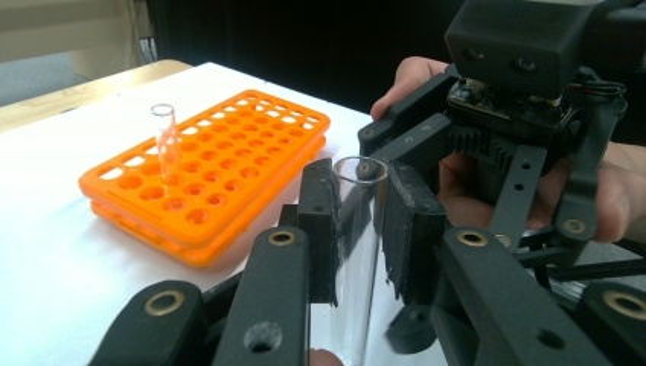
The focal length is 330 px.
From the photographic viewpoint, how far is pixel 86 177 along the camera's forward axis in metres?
0.256

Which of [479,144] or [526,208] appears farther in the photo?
[479,144]

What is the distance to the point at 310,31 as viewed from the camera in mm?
1154

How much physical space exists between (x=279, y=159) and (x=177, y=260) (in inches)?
4.93

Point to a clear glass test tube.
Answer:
(358, 260)

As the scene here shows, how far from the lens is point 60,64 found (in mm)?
1942

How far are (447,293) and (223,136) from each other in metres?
0.297

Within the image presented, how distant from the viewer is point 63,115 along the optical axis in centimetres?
40.7

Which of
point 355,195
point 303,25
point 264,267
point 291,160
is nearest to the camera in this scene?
point 264,267

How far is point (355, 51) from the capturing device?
3.613 feet

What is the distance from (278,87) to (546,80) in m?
0.479

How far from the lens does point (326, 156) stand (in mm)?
421

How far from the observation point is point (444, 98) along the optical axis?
0.174 m

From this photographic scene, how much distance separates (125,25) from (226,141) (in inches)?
66.13

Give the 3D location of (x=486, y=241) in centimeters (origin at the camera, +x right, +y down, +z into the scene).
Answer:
(3.7, 1.3, 7.4)

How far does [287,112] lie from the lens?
401 millimetres

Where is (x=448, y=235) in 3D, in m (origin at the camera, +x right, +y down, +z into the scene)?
(0.029, 0.012, 0.076)

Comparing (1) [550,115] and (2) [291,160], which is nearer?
(1) [550,115]
